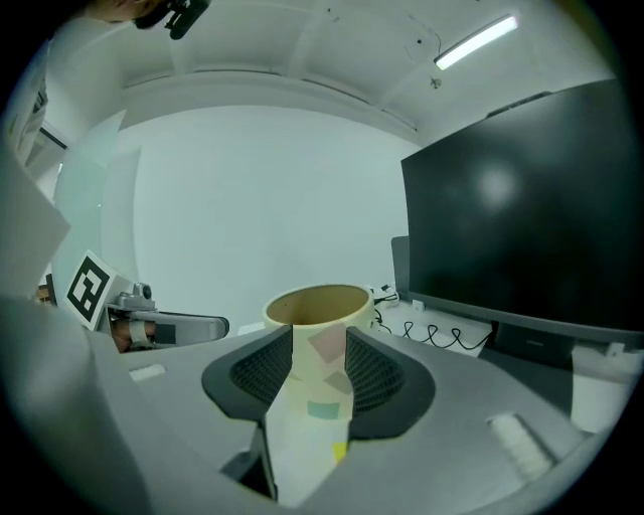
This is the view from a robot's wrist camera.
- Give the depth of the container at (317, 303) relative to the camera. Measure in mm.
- 317 mm
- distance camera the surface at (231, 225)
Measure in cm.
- 103.6 cm
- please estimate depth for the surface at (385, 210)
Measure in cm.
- 159.6 cm
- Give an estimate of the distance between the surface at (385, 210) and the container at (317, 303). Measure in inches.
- 62.5 in
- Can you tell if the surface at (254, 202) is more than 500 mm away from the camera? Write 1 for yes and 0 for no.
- 1
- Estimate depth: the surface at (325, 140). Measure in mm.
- 1356 mm
